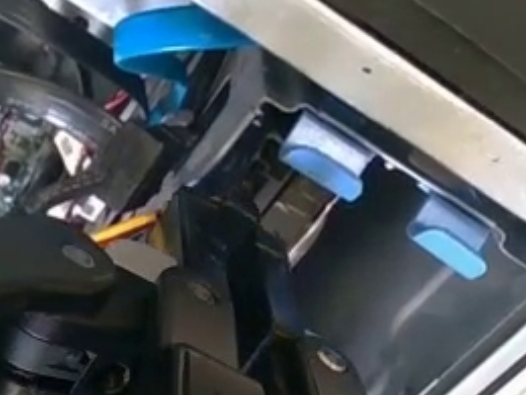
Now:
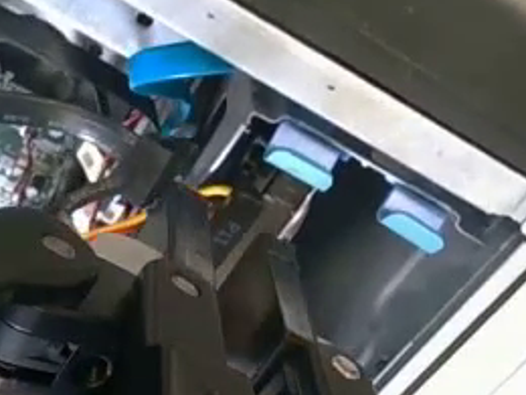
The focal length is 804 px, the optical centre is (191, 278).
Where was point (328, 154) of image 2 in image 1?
[357, 156]
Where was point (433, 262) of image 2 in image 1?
[468, 286]
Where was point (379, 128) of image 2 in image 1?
[422, 124]
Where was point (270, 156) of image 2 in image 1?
[286, 156]
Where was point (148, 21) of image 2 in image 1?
out of view
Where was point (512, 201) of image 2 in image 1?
out of view
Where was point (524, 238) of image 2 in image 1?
out of view
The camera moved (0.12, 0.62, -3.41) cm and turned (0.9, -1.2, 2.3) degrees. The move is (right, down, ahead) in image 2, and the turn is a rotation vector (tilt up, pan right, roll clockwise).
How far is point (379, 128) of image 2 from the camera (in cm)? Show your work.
Match in image 1: (422, 124)
Lens distortion: small
With the camera's turn undone = (422, 124) rotated by (-0.9, 1.2, -2.3) degrees = (433, 127)
Parallax in x = 433 - 379 = 54 px
Pixels from centre = 433 - 191 = 242 px
Depth = (focal length * move right - pixels from centre * move ahead) / parallax = (804 * 0.12 - 242 * (-3.41)) / 54 = (96.48 - (-825.22)) / 54 = 921.7 / 54 = 17.1 cm
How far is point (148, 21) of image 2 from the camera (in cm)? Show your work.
Match in image 1: out of view, so can't triangulate
Depth by eye: about 23.0 cm
